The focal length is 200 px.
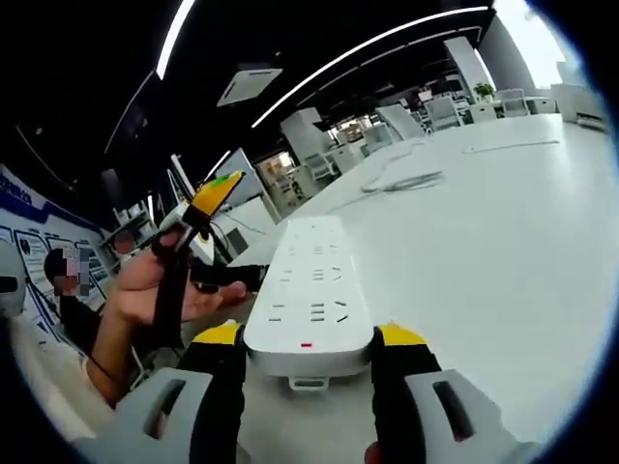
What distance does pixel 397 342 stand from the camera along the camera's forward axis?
0.077 m

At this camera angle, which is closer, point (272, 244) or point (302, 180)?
point (272, 244)

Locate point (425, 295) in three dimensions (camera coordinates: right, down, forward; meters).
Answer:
(0.087, 0.045, 0.131)

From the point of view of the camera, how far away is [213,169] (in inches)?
206.44

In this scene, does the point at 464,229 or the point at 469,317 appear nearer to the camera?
the point at 469,317

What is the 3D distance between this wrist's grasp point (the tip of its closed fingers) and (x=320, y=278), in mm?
28

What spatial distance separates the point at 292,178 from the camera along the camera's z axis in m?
4.789

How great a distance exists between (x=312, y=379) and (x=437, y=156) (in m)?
0.544

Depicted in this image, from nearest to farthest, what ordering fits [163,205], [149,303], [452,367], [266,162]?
[452,367], [149,303], [163,205], [266,162]

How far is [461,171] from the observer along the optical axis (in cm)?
27.5

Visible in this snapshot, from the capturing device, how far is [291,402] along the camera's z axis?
10.0 centimetres

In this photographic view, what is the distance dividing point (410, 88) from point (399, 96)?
0.436 m

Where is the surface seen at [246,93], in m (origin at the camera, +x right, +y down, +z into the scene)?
(-1.114, -2.524, 2.844)

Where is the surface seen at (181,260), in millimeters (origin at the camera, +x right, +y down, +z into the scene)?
(-136, 26, 185)

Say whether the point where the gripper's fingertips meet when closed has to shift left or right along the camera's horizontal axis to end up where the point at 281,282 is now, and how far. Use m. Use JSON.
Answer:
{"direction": "left", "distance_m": 0.030}

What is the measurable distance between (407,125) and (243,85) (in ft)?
8.990

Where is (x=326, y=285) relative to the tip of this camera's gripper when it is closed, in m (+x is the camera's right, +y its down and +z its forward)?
(0.000, -0.022, 0.004)

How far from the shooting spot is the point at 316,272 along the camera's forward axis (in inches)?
5.87

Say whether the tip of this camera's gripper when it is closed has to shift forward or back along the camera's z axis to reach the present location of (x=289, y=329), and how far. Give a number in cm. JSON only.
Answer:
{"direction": "back", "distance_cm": 3.2}

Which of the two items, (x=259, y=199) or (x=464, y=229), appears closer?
(x=464, y=229)

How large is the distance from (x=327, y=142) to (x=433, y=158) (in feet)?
19.215

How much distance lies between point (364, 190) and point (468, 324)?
1.228 feet

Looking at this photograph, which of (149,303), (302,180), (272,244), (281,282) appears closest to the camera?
(281,282)

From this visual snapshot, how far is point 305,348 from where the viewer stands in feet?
0.274

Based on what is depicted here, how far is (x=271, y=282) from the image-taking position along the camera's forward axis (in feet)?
0.449

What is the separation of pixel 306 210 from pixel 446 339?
469 millimetres

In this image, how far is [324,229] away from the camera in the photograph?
237 mm
